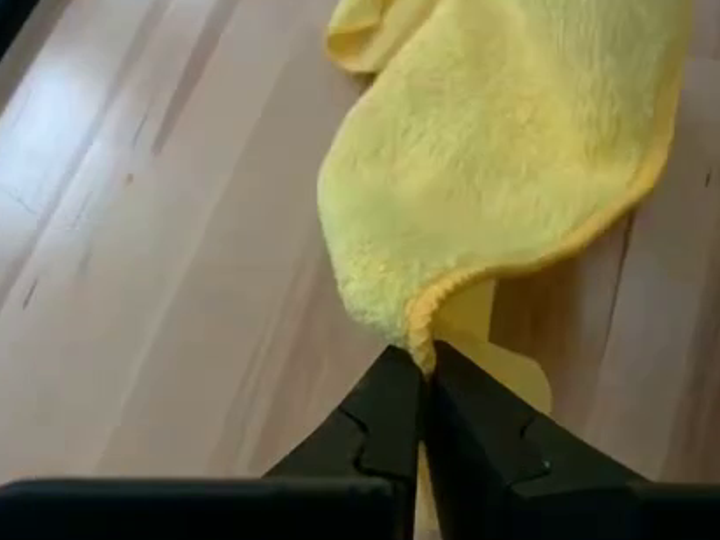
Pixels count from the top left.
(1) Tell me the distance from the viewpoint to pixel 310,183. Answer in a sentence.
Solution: Measured from the camera, pixel 310,183 is 25.4cm away.
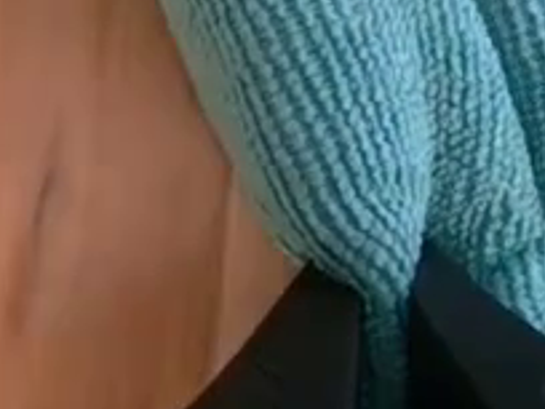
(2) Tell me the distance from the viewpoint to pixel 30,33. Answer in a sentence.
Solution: Measured from the camera, pixel 30,33 is 9.4cm away.
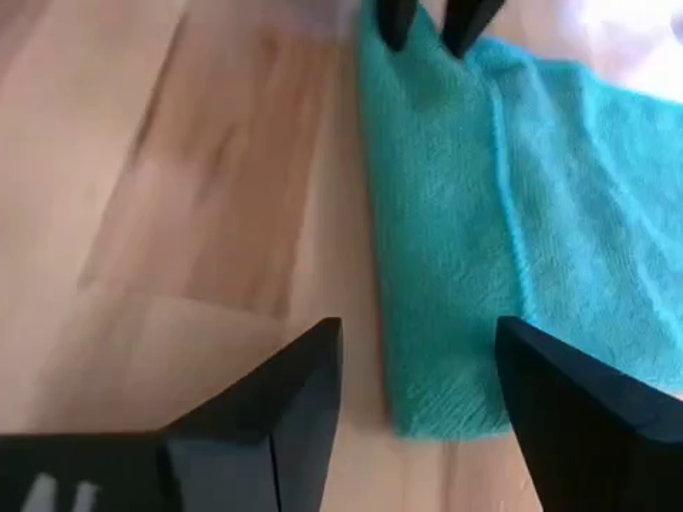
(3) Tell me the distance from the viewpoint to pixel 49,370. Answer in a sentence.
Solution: Measured from the camera, pixel 49,370 is 9.1cm away.
